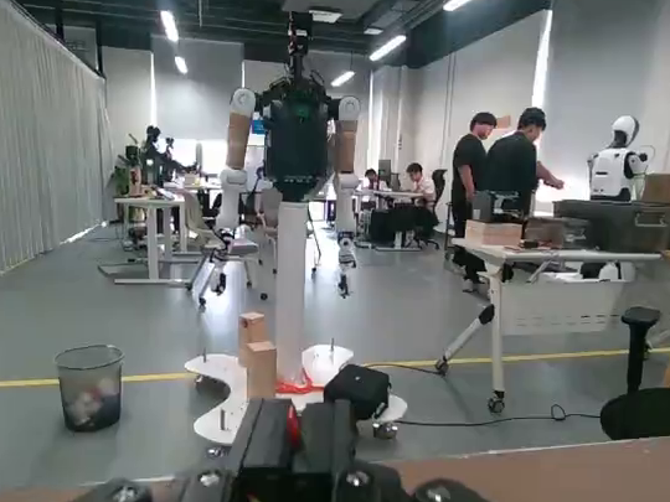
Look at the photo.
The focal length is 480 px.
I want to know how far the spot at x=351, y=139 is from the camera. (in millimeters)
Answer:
1999 millimeters
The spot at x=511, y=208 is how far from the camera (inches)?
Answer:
93.0 inches
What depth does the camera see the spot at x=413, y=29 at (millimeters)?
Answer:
7369 millimeters
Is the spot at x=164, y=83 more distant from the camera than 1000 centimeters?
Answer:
no
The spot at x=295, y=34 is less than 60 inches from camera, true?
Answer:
no
